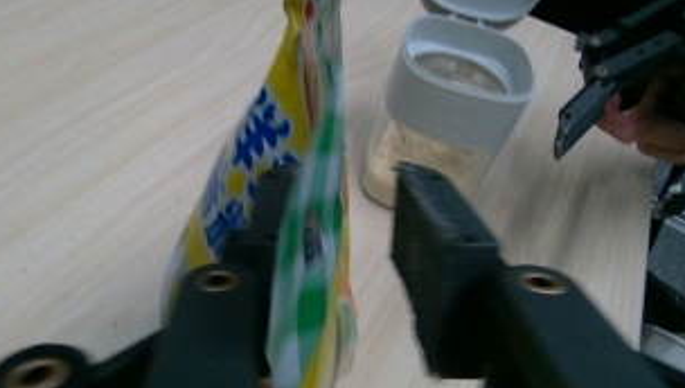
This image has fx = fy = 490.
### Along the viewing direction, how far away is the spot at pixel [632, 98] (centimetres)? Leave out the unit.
30.7

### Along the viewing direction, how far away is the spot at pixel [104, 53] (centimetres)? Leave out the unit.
37.1

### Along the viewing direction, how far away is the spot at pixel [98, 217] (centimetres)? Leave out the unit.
27.2

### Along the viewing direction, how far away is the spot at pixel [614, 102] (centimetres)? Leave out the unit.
30.5

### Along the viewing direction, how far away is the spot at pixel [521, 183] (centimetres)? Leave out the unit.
37.2

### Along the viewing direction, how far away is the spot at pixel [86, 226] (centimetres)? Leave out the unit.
26.7

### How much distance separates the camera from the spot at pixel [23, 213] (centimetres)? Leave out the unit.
26.4

